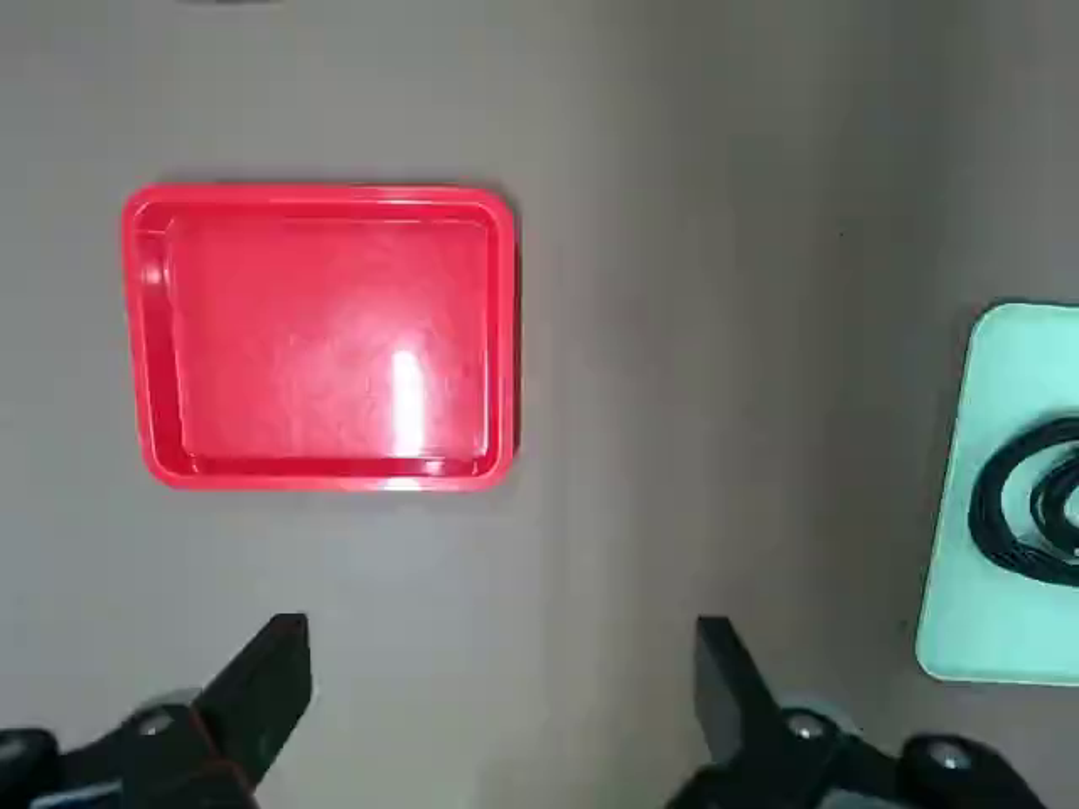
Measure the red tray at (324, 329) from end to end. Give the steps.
Real size ≈ 33.6 cm
Endpoints: (130, 337), (515, 337)
Size in pixels = 515 - 130 = 385 px
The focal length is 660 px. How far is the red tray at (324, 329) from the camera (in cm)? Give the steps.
Distance = focal length · real size / size in pixels = 660 · 33.6 / 385 = 57.6 cm
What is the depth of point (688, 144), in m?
0.577
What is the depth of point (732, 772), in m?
0.081
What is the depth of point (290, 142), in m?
0.567
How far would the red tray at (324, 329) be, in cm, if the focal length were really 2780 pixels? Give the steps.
Distance = focal length · real size / size in pixels = 2780 · 33.6 / 385 = 242.6 cm
